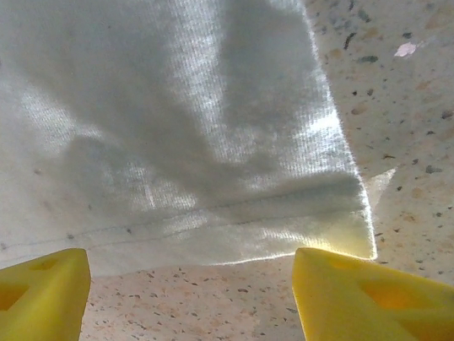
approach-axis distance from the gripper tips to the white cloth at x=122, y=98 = 1 cm
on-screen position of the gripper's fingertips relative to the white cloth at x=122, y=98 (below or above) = below
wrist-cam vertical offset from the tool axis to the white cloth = up: 5 cm
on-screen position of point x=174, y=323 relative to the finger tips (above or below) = below
